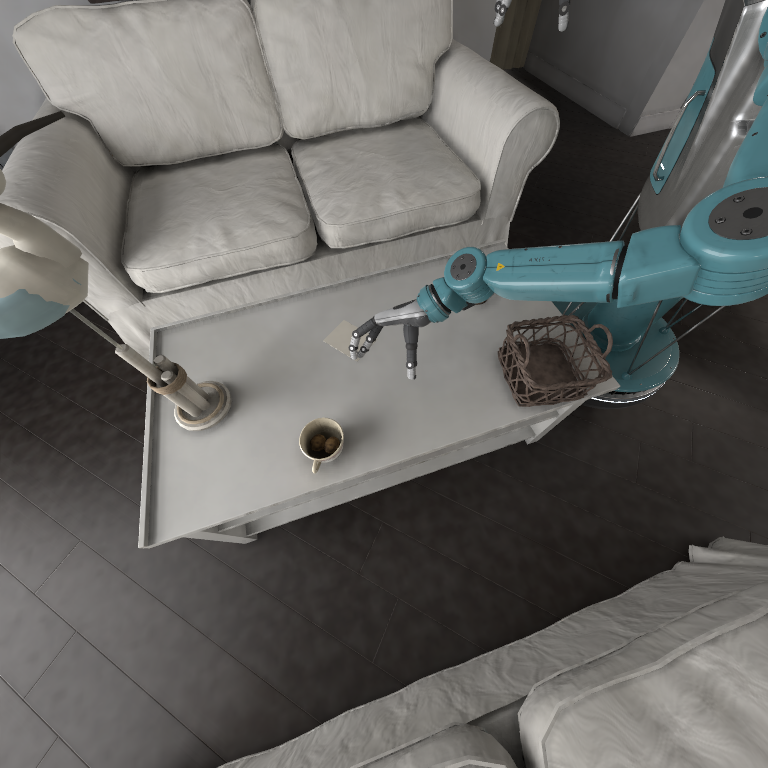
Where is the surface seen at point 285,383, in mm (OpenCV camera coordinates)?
(-249, -1, 788)

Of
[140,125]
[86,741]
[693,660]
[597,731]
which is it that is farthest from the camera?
[140,125]

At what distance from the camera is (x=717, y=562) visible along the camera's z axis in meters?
0.857

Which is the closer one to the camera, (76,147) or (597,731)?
(597,731)

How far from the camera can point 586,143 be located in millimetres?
2191

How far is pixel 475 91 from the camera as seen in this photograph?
1.168 metres

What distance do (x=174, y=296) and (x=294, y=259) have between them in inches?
18.41

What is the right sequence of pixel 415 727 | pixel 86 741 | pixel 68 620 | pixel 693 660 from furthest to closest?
1. pixel 68 620
2. pixel 86 741
3. pixel 415 727
4. pixel 693 660

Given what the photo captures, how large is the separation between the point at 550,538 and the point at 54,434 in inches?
73.00

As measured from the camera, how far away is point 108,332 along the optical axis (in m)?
1.465

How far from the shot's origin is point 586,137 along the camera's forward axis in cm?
223.3

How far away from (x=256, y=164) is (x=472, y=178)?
34.95 inches

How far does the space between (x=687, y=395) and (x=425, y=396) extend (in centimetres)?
118.1

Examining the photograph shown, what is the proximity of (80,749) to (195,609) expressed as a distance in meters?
0.357

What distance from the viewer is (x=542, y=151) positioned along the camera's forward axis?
3.756 feet

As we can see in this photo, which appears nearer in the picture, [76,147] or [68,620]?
[68,620]

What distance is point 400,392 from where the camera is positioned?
0.766m

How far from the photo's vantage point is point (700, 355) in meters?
1.307

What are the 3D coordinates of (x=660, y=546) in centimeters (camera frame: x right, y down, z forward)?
(86.1, 50.6, 97.0)

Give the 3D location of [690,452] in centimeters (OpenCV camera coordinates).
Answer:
(109.3, 24.4, 111.0)

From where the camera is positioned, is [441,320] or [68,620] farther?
[68,620]

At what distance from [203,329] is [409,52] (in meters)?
1.369

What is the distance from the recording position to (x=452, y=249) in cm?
139.8
